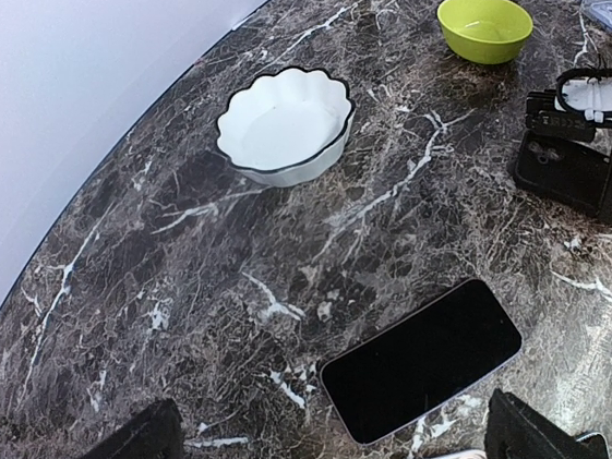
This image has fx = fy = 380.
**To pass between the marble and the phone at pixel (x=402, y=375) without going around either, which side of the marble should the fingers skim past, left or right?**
right

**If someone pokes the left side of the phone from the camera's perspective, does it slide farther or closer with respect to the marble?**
farther

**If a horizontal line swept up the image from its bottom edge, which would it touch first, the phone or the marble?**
the phone

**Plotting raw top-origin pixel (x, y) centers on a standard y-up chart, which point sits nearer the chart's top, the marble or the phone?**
the phone

